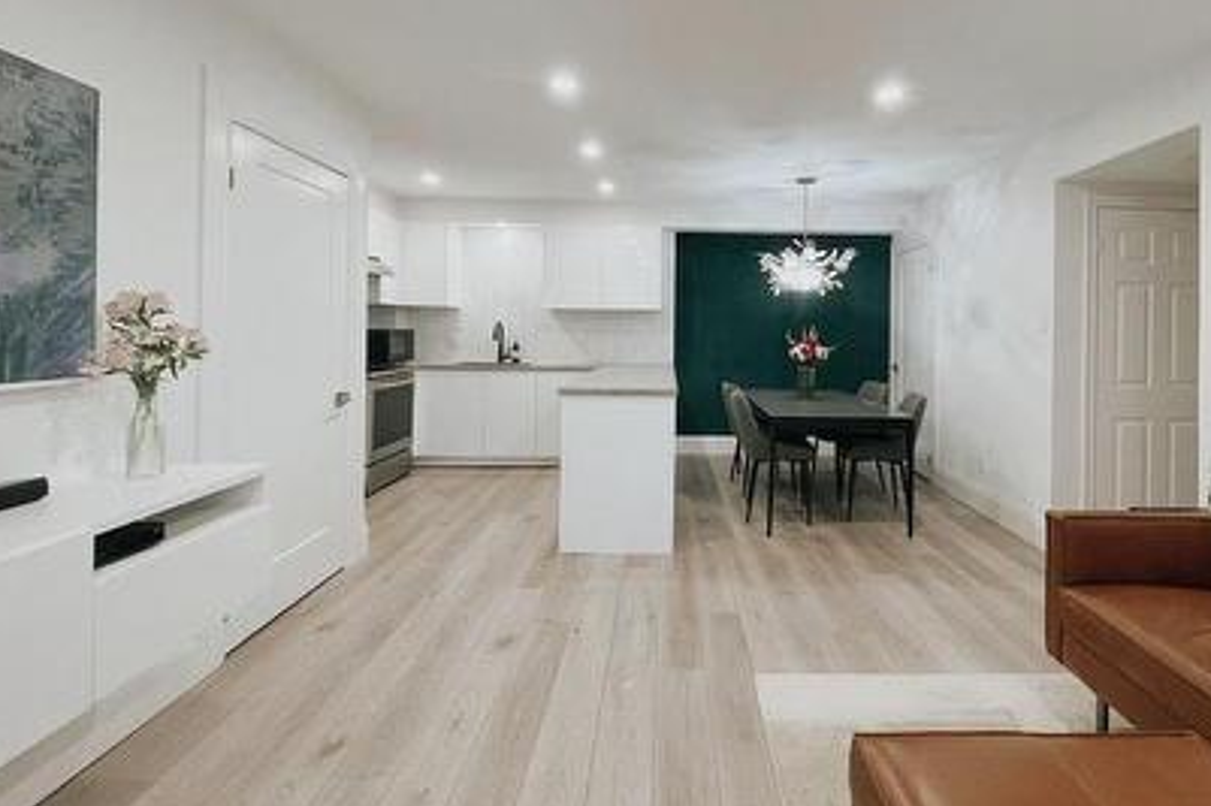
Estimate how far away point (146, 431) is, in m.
2.193
